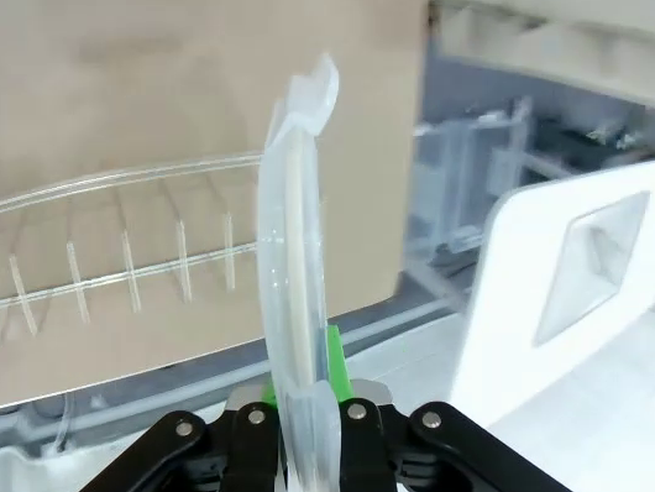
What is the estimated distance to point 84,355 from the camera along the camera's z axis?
390mm

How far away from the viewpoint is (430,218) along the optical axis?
1665 millimetres

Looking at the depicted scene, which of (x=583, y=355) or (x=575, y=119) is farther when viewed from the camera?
(x=575, y=119)

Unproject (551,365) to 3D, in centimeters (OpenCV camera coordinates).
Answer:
(53.6, 28.1, 95.6)

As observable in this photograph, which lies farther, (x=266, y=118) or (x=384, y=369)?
(x=384, y=369)

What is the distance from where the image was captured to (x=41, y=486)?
1241 mm

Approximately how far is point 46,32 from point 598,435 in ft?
6.02

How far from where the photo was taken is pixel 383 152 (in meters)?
0.46

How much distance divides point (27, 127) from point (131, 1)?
12.7 centimetres

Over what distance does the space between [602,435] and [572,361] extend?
63.1cm

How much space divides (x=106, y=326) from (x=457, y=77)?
145.8cm

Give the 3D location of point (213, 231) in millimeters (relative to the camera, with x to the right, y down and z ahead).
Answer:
(-106, -13, 406)

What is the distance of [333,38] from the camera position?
37.9cm

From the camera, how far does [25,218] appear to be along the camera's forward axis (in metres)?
0.32

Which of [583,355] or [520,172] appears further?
[520,172]

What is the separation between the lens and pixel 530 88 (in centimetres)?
167.6

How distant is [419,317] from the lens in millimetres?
1978

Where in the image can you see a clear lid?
(297,278)
